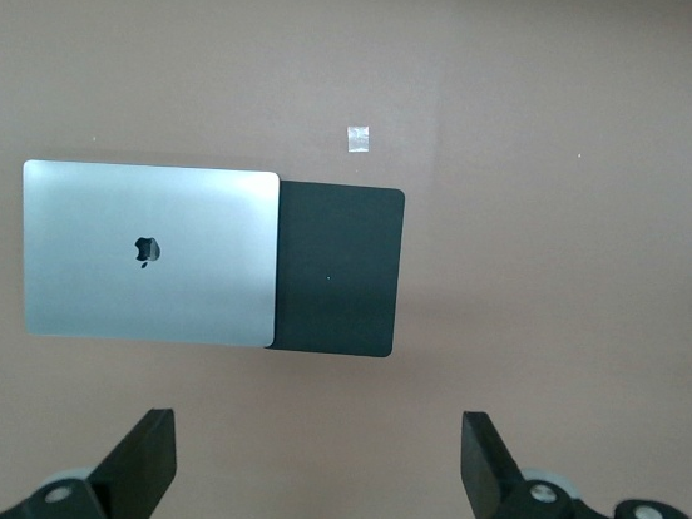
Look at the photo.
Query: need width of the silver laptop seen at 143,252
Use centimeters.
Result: Looks like 20.9 cm.
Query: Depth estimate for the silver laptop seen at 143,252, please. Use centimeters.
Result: It's roughly 57.8 cm from the lens.
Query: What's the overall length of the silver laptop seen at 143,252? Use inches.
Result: around 12.0 in
